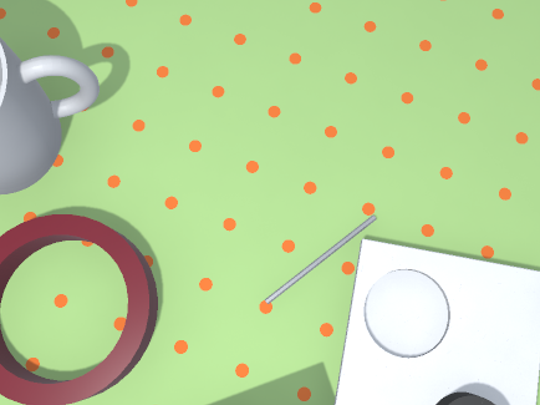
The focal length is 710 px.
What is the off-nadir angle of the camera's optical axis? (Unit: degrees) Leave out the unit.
10
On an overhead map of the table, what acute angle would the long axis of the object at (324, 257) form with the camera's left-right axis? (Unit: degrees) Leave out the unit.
37
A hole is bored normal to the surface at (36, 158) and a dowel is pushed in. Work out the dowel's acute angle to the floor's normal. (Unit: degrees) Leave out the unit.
84
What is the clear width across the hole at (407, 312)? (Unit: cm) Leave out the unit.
5
